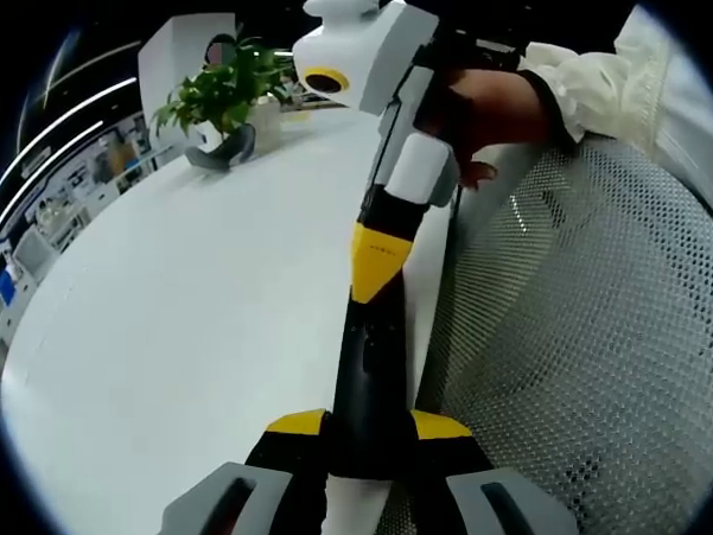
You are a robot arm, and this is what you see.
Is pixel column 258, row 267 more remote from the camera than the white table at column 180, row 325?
yes
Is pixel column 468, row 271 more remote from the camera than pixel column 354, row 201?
no
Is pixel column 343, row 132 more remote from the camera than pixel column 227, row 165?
yes
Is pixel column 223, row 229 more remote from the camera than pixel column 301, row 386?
yes
